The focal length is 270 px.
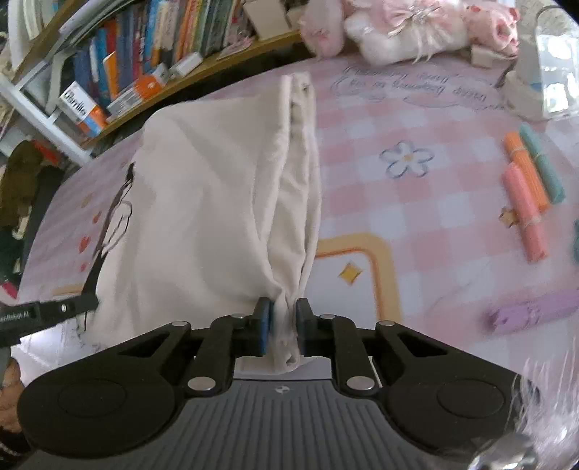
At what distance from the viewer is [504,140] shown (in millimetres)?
163

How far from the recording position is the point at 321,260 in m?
0.183

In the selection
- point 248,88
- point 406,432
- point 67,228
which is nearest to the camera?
point 406,432

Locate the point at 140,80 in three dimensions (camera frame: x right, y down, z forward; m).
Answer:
(-0.273, -0.311, 0.404)

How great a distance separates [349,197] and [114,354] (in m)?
0.184

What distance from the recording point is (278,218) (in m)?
0.174

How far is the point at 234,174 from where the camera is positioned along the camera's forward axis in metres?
0.208

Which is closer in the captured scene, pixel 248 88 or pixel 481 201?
pixel 481 201

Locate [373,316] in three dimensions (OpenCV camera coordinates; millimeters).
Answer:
(57, 46, 155)

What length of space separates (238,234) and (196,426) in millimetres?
137

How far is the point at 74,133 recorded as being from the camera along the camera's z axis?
1.634 ft

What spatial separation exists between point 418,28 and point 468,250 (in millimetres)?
250

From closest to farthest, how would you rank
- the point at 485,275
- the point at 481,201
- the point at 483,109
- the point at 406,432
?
the point at 406,432, the point at 485,275, the point at 481,201, the point at 483,109

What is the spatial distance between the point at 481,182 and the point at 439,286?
0.092m

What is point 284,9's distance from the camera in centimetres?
30.0

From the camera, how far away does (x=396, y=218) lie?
178 mm

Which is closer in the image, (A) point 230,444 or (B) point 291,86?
(A) point 230,444

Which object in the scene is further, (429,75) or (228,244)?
(429,75)

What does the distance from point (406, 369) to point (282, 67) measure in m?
0.415

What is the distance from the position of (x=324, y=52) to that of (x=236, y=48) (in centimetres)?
16.7

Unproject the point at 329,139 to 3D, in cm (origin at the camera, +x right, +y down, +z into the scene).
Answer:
(4.5, -9.4, 23.7)

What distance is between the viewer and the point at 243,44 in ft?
1.196

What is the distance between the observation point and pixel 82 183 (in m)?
0.485
